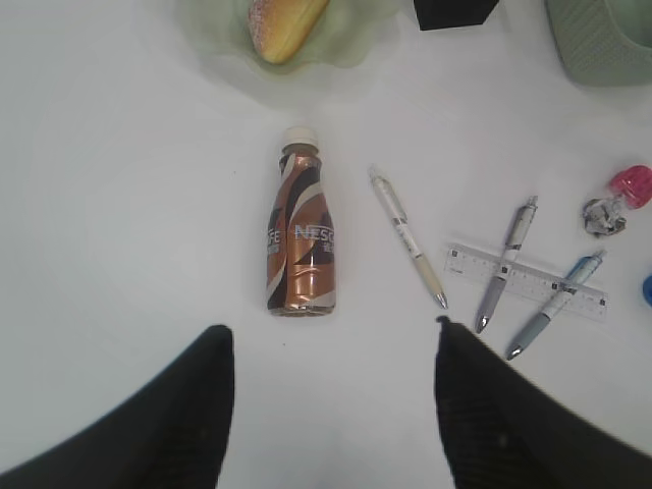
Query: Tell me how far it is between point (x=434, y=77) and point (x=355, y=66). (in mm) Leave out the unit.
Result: 83
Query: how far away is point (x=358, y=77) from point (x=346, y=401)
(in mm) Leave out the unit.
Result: 308
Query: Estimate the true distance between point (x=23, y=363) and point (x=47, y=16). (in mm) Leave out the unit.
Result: 310
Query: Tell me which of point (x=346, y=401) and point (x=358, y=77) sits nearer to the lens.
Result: point (x=346, y=401)
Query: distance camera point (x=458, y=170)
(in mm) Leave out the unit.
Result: 498
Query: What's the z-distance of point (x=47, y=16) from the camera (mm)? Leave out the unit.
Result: 467
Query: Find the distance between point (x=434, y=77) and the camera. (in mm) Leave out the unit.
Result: 515
